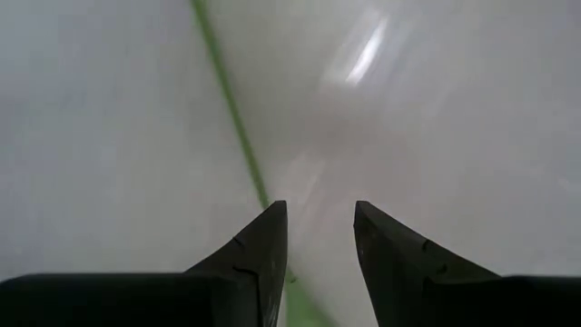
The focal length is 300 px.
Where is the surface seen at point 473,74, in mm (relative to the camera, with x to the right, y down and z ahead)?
(86, -44, 140)

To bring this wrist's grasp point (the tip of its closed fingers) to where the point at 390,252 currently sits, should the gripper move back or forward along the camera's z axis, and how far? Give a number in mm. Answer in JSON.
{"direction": "back", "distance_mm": 35}

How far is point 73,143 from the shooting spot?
136 mm

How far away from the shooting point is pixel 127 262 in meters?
0.156

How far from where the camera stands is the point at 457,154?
0.498ft

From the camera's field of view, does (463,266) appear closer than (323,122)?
Yes

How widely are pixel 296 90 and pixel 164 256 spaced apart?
0.112 meters

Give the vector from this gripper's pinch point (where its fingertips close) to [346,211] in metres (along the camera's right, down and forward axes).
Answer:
(0.017, 0.006, 0.047)

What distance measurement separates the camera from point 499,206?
163mm

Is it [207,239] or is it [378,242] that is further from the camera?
[207,239]

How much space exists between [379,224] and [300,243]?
0.084 metres

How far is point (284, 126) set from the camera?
0.464ft

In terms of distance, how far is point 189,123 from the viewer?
13.8 centimetres

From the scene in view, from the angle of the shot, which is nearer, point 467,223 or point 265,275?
point 265,275

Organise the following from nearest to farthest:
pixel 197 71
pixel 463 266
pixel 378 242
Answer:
pixel 463 266
pixel 378 242
pixel 197 71

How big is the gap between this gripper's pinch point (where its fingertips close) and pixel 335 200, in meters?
0.046

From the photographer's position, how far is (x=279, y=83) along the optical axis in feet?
0.444

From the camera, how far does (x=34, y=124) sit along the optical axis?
0.435 feet

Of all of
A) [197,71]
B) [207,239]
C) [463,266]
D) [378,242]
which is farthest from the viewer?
[207,239]

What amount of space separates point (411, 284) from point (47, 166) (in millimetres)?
164

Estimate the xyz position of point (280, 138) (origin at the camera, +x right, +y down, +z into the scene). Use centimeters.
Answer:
(-0.7, -1.3, 14.3)

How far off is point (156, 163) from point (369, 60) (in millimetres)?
113

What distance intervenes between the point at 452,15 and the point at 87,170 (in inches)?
7.32

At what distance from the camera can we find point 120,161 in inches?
5.53

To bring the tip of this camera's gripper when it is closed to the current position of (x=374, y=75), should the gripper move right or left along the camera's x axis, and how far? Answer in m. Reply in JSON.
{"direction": "right", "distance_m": 0.027}

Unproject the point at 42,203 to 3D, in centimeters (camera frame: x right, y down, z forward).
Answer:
(-12.5, 1.9, 14.4)

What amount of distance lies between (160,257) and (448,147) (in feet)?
0.533
